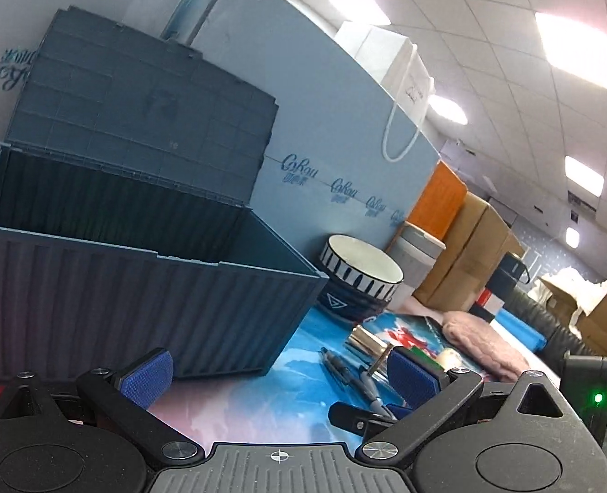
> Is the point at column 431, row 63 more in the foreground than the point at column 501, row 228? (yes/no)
no
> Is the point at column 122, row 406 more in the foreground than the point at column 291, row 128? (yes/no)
yes
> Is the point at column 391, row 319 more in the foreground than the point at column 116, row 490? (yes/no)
no
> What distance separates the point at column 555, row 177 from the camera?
400.0 cm
